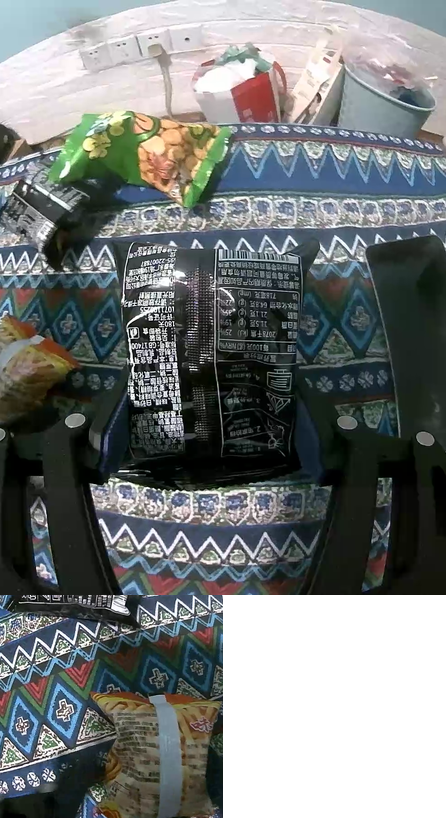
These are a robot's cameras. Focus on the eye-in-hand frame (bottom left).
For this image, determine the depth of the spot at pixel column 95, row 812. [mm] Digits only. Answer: 123
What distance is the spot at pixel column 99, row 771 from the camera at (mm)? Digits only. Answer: 129
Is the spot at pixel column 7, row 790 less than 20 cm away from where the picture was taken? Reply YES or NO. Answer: YES
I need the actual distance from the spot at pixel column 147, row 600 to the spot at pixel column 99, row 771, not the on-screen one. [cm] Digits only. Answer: 14.1
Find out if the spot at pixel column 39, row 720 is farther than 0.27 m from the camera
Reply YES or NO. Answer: NO
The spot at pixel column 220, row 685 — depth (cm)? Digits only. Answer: 13.2
